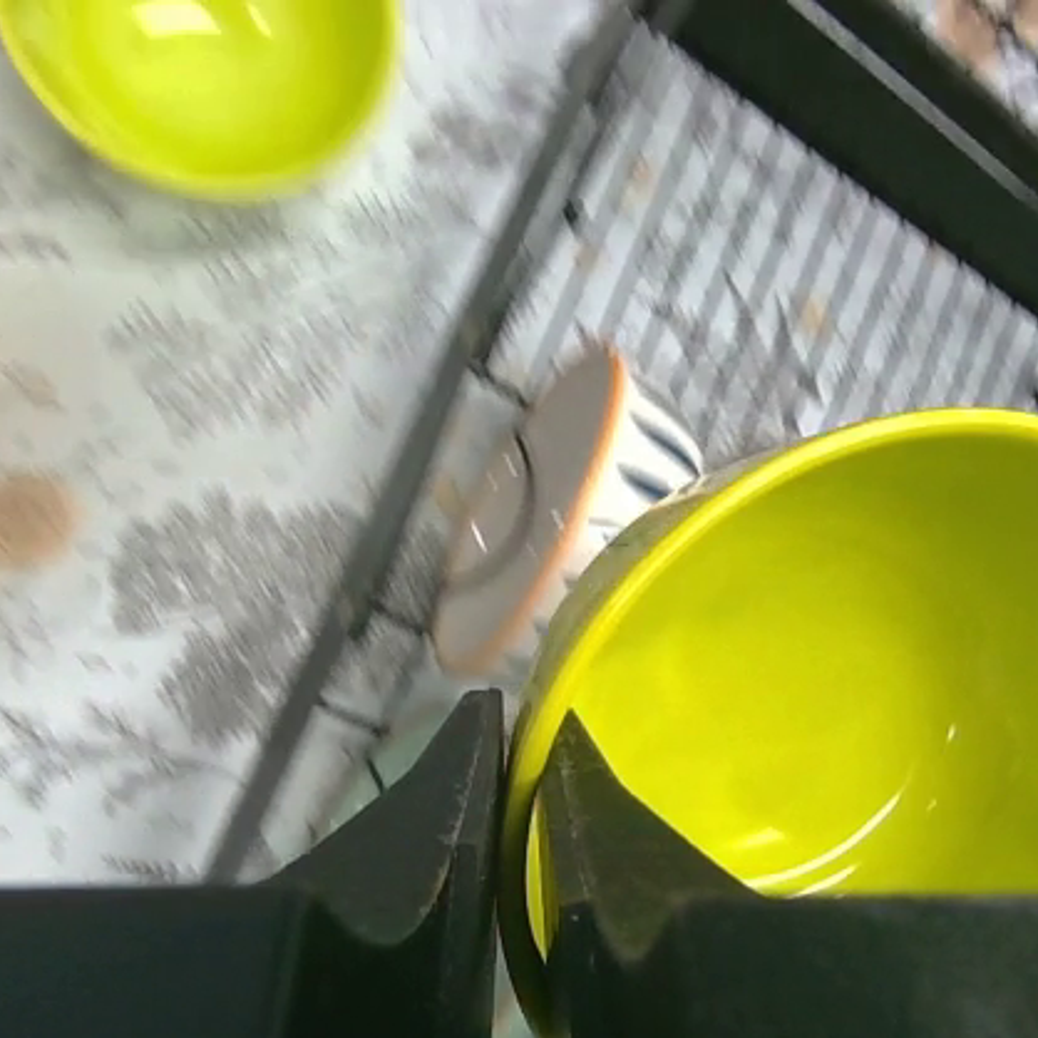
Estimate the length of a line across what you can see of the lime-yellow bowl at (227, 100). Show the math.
Real span ≈ 9.3 cm
Edges: (40, 100), (381, 100)
Span in the image = 381 − 40 = 341 px
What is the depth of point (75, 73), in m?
0.277
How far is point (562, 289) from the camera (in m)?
0.375
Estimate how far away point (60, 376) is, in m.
0.313
